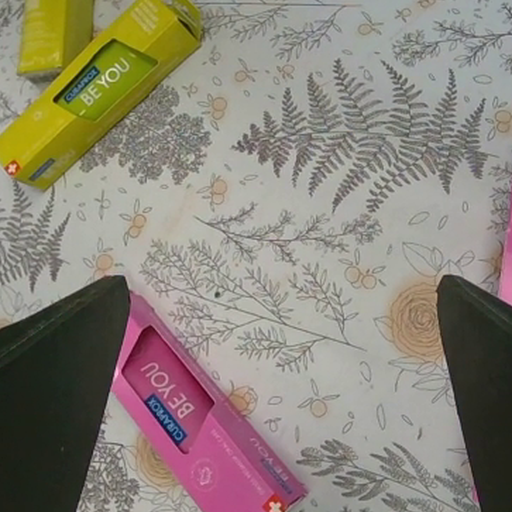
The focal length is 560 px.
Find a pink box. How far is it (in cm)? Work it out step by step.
Position in the image: (220, 459)
Edge pixels: (157, 451), (223, 395)
Span in pixels = √((223 - 157)² + (451 - 395)²) = 87 px
Actual span ≈ 4.5 cm
Distance = focal length × actual span / span in pixels = 560 × 4.5 / 87 = 29.0 cm
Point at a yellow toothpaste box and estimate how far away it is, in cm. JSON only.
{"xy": [57, 24], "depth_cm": 39.5}
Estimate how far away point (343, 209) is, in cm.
33.2
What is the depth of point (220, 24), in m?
0.394
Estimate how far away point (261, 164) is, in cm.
35.6
